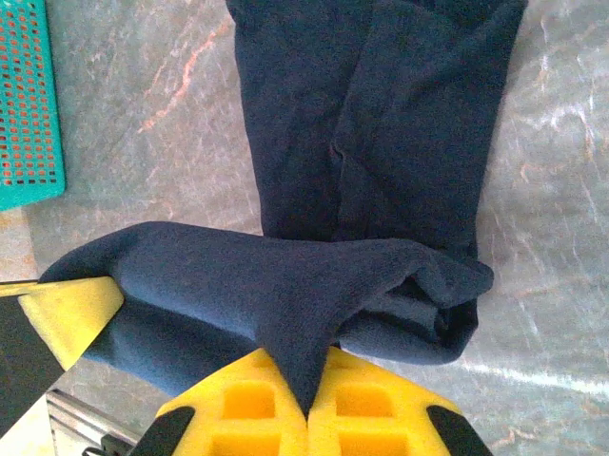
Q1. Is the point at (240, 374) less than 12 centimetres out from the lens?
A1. yes

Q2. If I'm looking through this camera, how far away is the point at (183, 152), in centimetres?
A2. approx. 37.2 centimetres

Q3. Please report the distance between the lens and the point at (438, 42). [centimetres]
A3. approx. 21.9 centimetres

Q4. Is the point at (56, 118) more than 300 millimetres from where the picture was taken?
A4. yes

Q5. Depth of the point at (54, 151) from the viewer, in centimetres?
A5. approx. 50.1 centimetres

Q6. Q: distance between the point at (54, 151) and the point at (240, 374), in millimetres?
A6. approx. 555 millimetres

